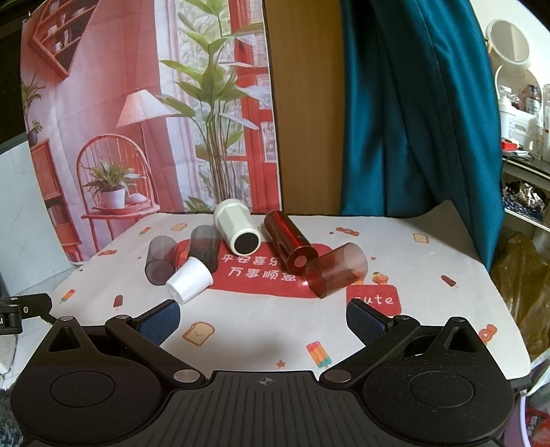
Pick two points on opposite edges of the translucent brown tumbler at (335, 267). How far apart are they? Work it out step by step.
Real span ~ 6.4 cm
Endpoints: (328, 252), (344, 286)
Span in pixels = sqrt((344 - 328)**2 + (286 - 252)**2) = 38 px
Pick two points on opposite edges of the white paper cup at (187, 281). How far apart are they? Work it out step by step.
Real span ~ 5.7 cm
Endpoints: (176, 271), (200, 292)
Span in pixels = sqrt((200 - 176)**2 + (292 - 271)**2) = 32 px
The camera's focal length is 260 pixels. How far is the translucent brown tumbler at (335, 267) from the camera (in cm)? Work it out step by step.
Distance = focal length * real span / span in pixels = 260 * 6.4 / 38 = 43.8 cm
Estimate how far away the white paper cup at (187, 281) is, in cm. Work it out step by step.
Distance = focal length * real span / span in pixels = 260 * 5.7 / 32 = 46.3 cm
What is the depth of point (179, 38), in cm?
65.4
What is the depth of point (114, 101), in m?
0.766
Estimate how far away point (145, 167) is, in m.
0.916
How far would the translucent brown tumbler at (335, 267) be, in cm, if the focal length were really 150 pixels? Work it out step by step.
Distance = focal length * real span / span in pixels = 150 * 6.4 / 38 = 25.3 cm
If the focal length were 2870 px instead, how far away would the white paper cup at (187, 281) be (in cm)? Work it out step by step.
Distance = focal length * real span / span in pixels = 2870 * 5.7 / 32 = 511.2 cm
